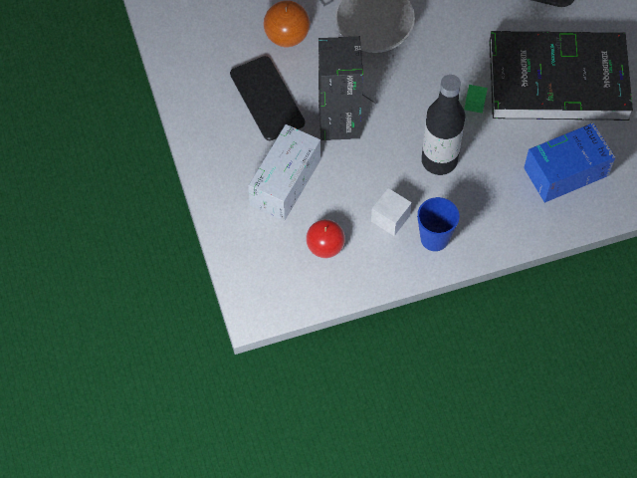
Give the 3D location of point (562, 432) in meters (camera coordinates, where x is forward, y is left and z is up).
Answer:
(2.977, -0.497, -0.394)

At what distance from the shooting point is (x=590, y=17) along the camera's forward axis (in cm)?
253.1

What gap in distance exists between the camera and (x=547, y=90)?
2.43m

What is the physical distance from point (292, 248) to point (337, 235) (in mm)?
89

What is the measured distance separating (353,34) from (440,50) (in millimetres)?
151

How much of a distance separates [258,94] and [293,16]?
0.466 feet

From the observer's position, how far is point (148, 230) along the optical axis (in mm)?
3185

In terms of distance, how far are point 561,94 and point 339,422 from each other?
0.91 metres

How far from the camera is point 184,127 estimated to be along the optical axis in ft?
7.98

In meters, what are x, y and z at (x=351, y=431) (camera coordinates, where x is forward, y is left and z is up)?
(2.979, -0.068, -0.392)

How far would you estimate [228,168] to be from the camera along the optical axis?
239.7 cm

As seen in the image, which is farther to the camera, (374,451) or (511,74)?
(374,451)

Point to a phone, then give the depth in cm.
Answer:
(267, 97), 244.9 cm

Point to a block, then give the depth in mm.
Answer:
(475, 99), 2420 mm

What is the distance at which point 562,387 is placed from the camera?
118.93 inches

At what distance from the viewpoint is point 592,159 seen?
233.1cm

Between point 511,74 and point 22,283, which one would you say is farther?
point 22,283

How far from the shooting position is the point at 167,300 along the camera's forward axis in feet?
10.21
